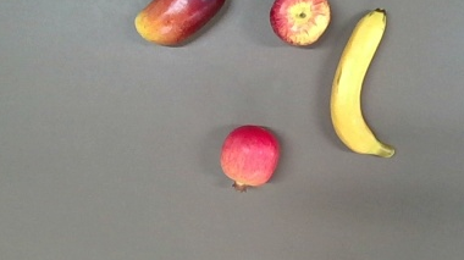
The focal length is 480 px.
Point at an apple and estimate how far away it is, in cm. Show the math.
Pixel: (300, 6)
Edges: (275, 2), (326, 28)
Size in pixels = sqrt((326 - 275)^2 + (28 - 2)^2) = 57 px
True size ≈ 6.8 cm
Depth = focal length * true size / size in pixels = 480 * 6.8 / 57 = 57.3 cm
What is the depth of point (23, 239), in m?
0.701
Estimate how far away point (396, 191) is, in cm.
65.4
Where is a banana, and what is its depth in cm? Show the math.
Pixel: (349, 125)
Edges: (356, 26), (364, 153)
Size in pixels = sqrt((364 - 356)^2 + (153 - 26)^2) = 127 px
True size ≈ 16.2 cm
Depth = focal length * true size / size in pixels = 480 * 16.2 / 127 = 61.2 cm
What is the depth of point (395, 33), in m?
0.619
